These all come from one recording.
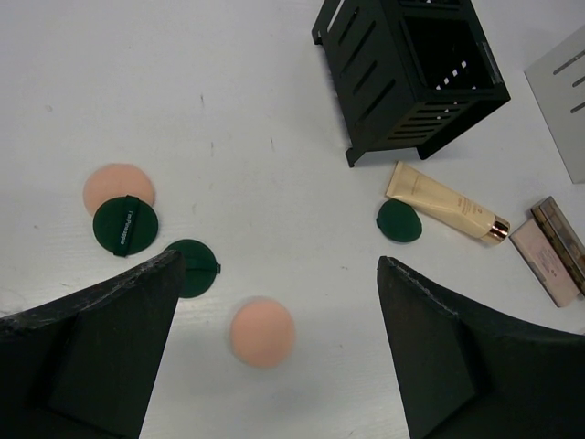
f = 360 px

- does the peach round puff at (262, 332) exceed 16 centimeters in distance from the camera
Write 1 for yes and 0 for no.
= 1
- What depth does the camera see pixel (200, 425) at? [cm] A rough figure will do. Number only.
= 30
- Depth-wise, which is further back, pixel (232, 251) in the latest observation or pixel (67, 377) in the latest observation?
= pixel (232, 251) in the latest observation
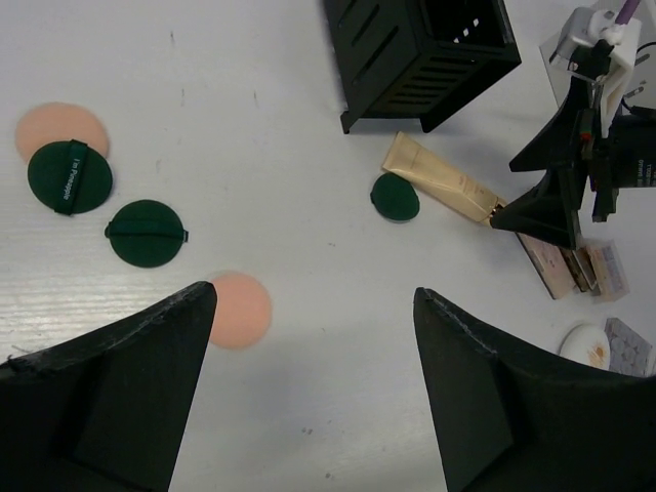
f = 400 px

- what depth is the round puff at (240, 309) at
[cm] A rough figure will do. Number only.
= 33
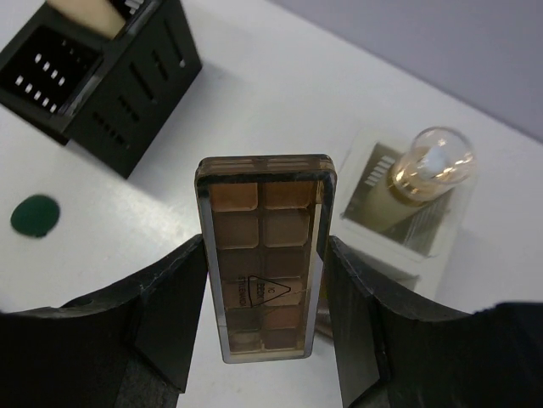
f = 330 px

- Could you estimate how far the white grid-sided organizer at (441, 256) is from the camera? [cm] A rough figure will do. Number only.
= 26
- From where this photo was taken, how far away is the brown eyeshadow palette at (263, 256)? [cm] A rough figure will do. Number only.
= 14
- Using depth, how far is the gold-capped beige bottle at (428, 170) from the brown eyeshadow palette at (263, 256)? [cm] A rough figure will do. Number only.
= 14
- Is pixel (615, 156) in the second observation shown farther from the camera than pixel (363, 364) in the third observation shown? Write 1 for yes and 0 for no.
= 1
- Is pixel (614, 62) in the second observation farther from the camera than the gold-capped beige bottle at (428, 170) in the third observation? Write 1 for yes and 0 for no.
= 1
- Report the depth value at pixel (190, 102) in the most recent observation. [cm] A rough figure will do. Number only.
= 44
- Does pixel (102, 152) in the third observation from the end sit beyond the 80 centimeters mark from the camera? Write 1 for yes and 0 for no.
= 0
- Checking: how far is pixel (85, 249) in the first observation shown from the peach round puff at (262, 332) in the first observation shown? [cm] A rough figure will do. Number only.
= 17
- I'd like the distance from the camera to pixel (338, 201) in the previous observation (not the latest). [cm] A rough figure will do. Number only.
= 38
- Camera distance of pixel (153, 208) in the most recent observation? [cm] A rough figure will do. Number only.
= 41
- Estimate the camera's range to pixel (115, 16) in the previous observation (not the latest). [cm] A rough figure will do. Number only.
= 34
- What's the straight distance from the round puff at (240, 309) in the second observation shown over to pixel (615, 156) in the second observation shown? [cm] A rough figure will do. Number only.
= 31
